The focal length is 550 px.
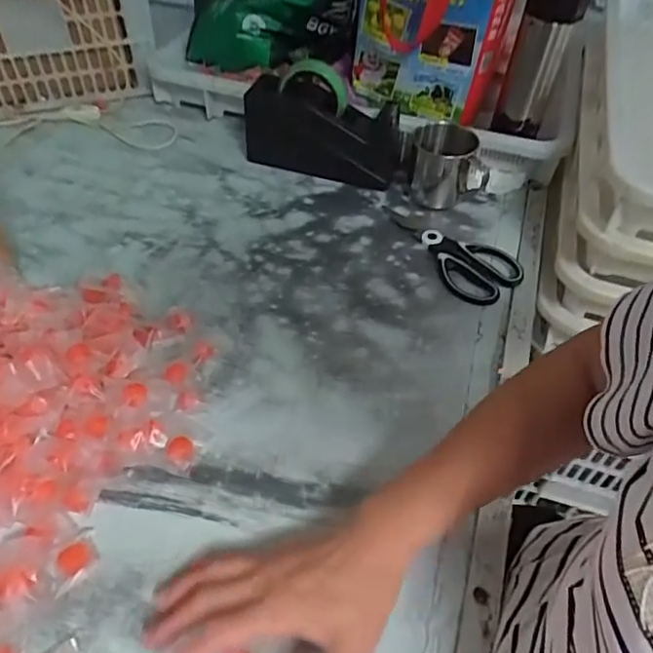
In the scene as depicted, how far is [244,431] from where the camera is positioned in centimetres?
47.8

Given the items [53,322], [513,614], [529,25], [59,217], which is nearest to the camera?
[513,614]

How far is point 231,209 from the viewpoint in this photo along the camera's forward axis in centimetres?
69.5

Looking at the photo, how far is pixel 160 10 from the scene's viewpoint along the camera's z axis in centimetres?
94.7

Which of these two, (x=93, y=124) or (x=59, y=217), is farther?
(x=93, y=124)

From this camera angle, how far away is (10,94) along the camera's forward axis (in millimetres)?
791

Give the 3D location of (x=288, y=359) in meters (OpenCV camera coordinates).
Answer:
(-0.038, 0.032, 0.539)

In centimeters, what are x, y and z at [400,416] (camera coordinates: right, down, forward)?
(6.6, 8.1, 49.5)

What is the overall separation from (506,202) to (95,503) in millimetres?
596

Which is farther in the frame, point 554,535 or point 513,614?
point 554,535

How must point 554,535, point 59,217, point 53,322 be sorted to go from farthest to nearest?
point 59,217 > point 53,322 > point 554,535

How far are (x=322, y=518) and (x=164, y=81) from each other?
682mm

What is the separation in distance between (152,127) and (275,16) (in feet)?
0.762

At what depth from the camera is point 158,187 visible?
72.4 cm

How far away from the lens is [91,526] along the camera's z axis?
41.7 centimetres

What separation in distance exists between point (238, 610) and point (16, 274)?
400mm

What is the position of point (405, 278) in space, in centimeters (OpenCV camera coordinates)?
(9.0, -5.5, 62.2)

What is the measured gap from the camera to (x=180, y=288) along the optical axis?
59.1 centimetres

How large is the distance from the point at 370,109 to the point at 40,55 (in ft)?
1.552

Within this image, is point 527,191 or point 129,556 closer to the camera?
point 129,556

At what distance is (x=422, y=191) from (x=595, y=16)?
463mm

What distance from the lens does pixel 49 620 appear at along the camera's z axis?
372 millimetres

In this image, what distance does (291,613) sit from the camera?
0.331 metres
